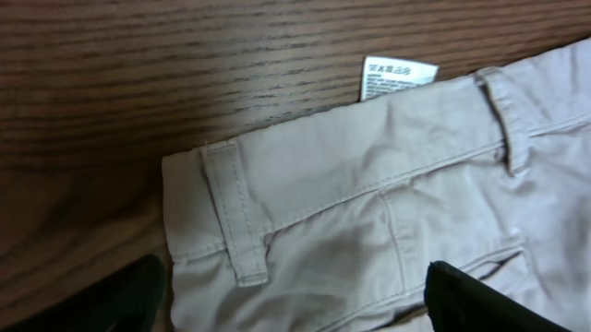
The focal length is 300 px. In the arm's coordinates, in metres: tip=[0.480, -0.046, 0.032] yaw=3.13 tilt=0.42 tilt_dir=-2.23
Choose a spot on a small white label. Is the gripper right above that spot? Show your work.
Small white label: at (392, 75)
Where the gripper would land: (271, 231)
Gap right in the picture ≈ 0.056 m
Gap up in the picture ≈ 0.070 m
Picture right, in the arm's axes = (cos(yaw), sin(yaw)) = (cos(3.13), sin(3.13)) = (-1.000, 0.012)
Picture up, in the arm's axes = (-sin(yaw), cos(yaw)) = (-0.012, -1.000)
Move = gap right · picture right + gap up · picture up = 0.056 · (-1.000, 0.012) + 0.070 · (-0.012, -1.000) = (-0.057, -0.069) m
Goal = tip + move = (0.480, -0.046) + (-0.057, -0.069) = (0.423, -0.115) m
Length of the move = √((-0.057)² + (-0.069)²) = 0.089 m
Lined up (within 0.02 m)? 0.089 ≥ 0.02, so no
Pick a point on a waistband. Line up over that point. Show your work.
Waistband: at (249, 183)
Where the gripper would land: (271, 231)
Gap right in the picture ≈ -0.009 m
Gap up in the picture ≈ 0.022 m
Picture right, in the arm's axes = (cos(yaw), sin(yaw)) = (cos(3.13), sin(3.13)) = (-1.000, 0.012)
Picture up, in the arm's axes = (-sin(yaw), cos(yaw)) = (-0.012, -1.000)
Move = gap right · picture right + gap up · picture up = -0.009 · (-1.000, 0.012) + 0.022 · (-0.012, -1.000) = (0.009, -0.022) m
Goal = tip + move = (0.480, -0.046) + (0.009, -0.022) = (0.489, -0.068) m
Length of the move = √(0.009² + (-0.022)²) = 0.024 m
Lined up already (within 0.02 m)? 0.024 ≥ 0.02, so no
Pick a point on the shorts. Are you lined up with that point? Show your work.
Shorts: at (423, 175)
Where the gripper would land: (271, 231)
Gap right in the picture ≈ 0.077 m
Gap up in the picture ≈ 0.023 m
Picture right, in the arm's axes = (cos(yaw), sin(yaw)) = (cos(3.13), sin(3.13)) = (-1.000, 0.012)
Picture up, in the arm's axes = (-sin(yaw), cos(yaw)) = (-0.012, -1.000)
Move = gap right · picture right + gap up · picture up = 0.077 · (-1.000, 0.012) + 0.023 · (-0.012, -1.000) = (-0.077, -0.022) m
Goal = tip + move = (0.480, -0.046) + (-0.077, -0.022) = (0.403, -0.068) m
Length of the move = √((-0.077)² + (-0.022)²) = 0.080 m
Lined up (within 0.02 m)? 0.080 ≥ 0.02, so no
